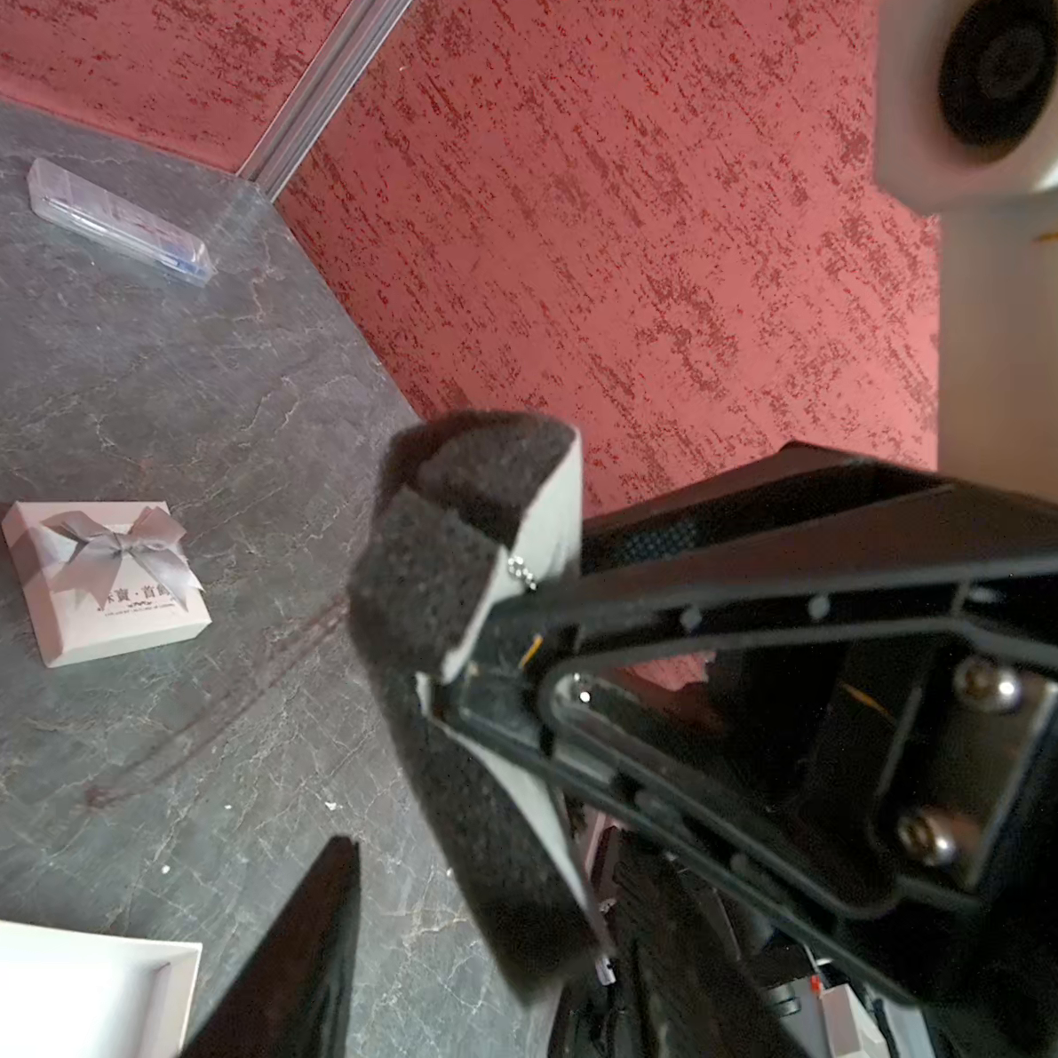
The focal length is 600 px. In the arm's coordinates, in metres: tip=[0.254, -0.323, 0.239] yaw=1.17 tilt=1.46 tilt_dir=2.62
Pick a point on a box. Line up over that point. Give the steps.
Box: pixel (54, 993)
Where the gripper would land: (490, 860)
Gap right in the image ≈ 0.007 m (as if seen from straight overhead; perspective puts the point's pixel left of the landing spot)
Gap up in the image ≈ 0.035 m (as if seen from straight overhead; perspective puts the point's pixel below the landing spot)
Image right, in the arm's axes = (cos(yaw), sin(yaw)) = (cos(1.17), sin(1.17)) = (0.390, 0.921)
Image up, in the arm's axes = (-sin(yaw), cos(yaw)) = (-0.921, 0.390)
Move = gap right · image right + gap up · image up = 0.007 · (0.390, 0.921) + 0.035 · (-0.921, 0.390) = (-0.030, 0.020) m
Goal = tip + move = (0.254, -0.323) + (-0.030, 0.020) = (0.224, -0.303) m
Length of the move = √((-0.030)² + 0.020²) = 0.036 m
Lined up before the move (within 0.02 m)? 0.036 ≥ 0.02, so no
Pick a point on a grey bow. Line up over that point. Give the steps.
Grey bow: pixel (155, 534)
Where the gripper would land: (490, 860)
Gap right in the image ≈ -0.053 m
Gap up in the image ≈ 0.210 m
Image right, in the arm's axes = (cos(yaw), sin(yaw)) = (cos(1.17), sin(1.17)) = (0.390, 0.921)
Image up, in the arm's axes = (-sin(yaw), cos(yaw)) = (-0.921, 0.390)
Move = gap right · image right + gap up · image up = -0.053 · (0.390, 0.921) + 0.210 · (-0.921, 0.390) = (-0.214, 0.033) m
Goal = tip + move = (0.254, -0.323) + (-0.214, 0.033) = (0.040, -0.290) m
Length of the move = √((-0.214)² + 0.033²) = 0.217 m
Lined up before the move (within 0.02 m)? 0.217 ≥ 0.02, so no
